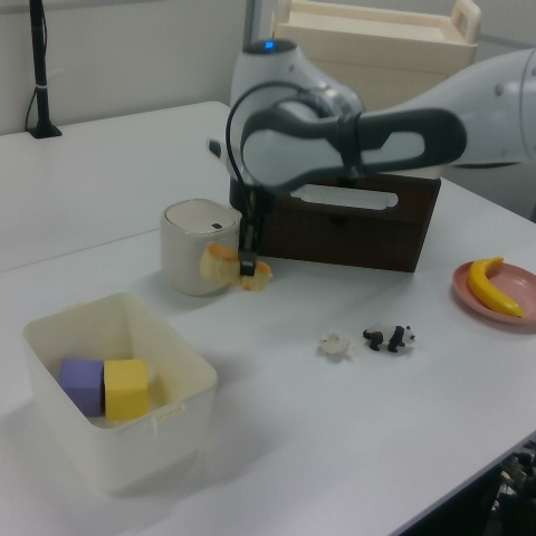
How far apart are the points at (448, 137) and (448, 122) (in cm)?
1.6
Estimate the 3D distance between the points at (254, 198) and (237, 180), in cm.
3.5
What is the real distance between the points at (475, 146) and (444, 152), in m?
0.030
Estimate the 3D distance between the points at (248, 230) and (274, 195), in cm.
6.2
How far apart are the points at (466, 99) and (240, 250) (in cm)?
40.0
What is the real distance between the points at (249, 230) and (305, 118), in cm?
25.3
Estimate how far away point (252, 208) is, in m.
0.948
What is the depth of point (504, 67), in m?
0.657
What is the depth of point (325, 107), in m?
0.788
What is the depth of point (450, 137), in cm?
66.4
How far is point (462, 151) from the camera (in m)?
0.676
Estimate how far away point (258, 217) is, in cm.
95.8
